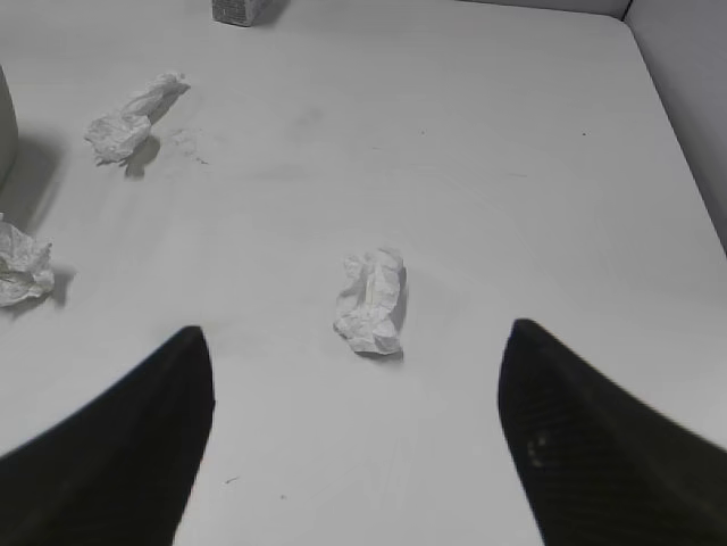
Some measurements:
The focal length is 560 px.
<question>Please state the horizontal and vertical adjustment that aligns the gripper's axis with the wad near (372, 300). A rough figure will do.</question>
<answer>Shift 1 centimeter right and 11 centimeters down.</answer>
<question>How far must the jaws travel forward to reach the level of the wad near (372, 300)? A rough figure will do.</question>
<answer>Around 23 centimeters forward.</answer>
